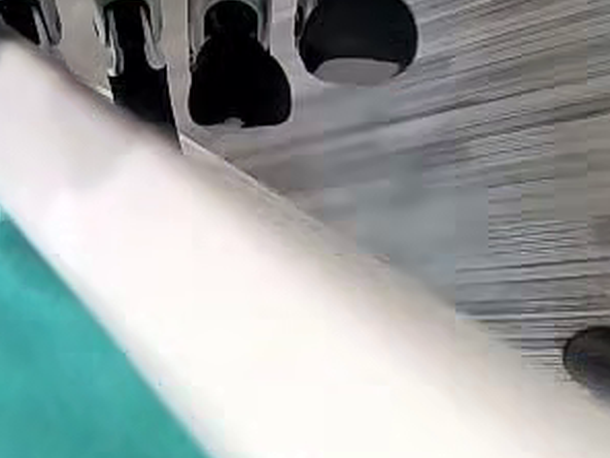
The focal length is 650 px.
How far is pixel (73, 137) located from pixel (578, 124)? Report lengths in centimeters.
65.1 cm.
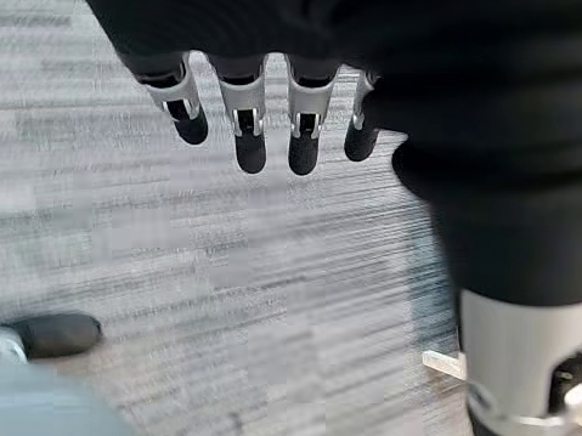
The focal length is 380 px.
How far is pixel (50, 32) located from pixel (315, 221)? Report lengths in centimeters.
44.7 cm.
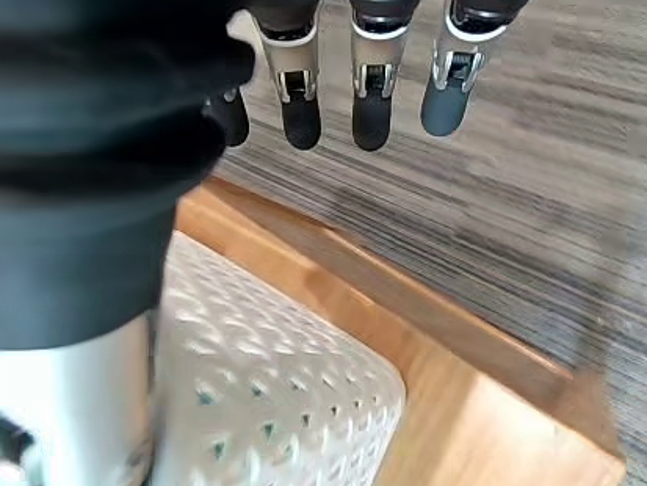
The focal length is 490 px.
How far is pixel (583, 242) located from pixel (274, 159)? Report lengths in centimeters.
42.9 cm.
